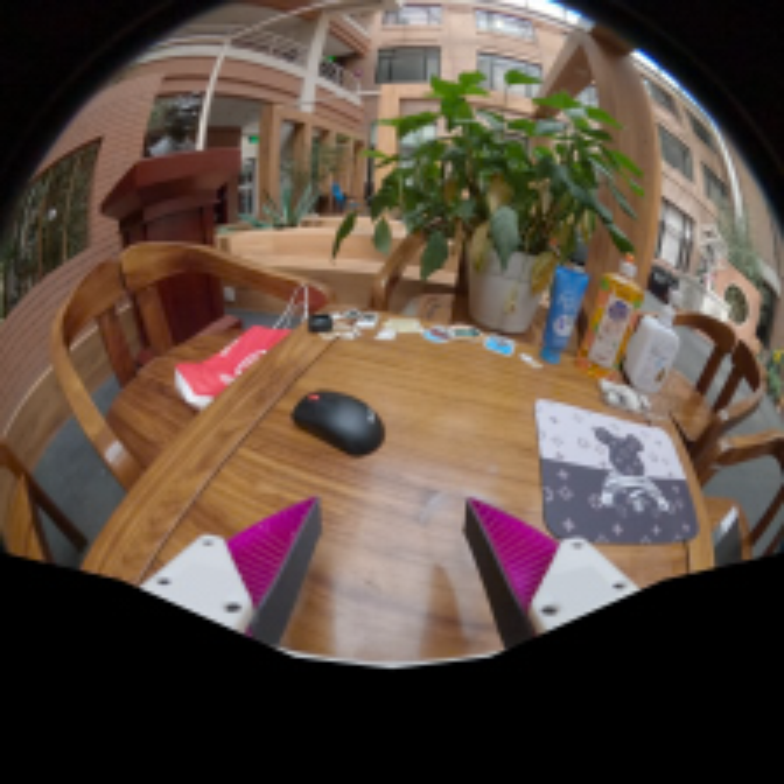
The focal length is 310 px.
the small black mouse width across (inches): 2
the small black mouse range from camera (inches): 11
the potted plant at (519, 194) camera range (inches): 29
